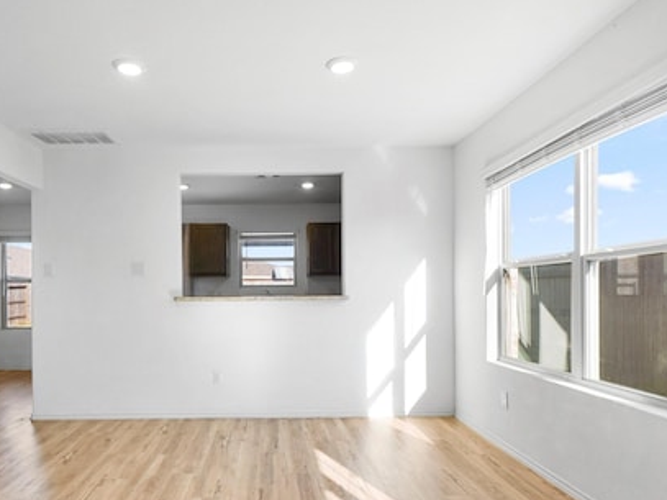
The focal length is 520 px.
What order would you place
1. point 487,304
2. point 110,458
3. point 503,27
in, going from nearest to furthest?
point 503,27
point 110,458
point 487,304

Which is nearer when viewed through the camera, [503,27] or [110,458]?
[503,27]

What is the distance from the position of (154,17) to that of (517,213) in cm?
276

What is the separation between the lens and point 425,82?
3.41 metres

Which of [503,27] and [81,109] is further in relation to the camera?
[81,109]

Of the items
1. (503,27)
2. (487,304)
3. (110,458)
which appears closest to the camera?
(503,27)

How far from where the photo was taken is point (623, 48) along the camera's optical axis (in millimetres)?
2689

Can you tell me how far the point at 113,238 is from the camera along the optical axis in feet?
14.8

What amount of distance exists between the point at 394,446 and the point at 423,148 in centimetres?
264

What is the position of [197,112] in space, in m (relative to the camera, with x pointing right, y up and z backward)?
(-1.00, 1.00, -3.73)

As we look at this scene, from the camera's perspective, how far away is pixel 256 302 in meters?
4.65

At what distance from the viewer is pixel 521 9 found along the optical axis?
2594 mm

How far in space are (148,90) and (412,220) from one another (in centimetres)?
259

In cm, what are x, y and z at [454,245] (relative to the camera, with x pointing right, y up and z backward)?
(107, 3, -486)

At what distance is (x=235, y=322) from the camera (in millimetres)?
4618

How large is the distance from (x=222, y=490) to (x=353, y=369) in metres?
2.06

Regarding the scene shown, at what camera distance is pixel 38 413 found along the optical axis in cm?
428

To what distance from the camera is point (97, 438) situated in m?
3.75

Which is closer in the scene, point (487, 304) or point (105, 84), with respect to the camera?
point (105, 84)

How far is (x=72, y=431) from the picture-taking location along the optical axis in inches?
155

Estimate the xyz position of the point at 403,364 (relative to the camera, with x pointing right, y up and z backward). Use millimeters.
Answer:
(618, -1048, -4756)

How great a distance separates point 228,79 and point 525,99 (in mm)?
1933

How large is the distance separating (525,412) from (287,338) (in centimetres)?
205
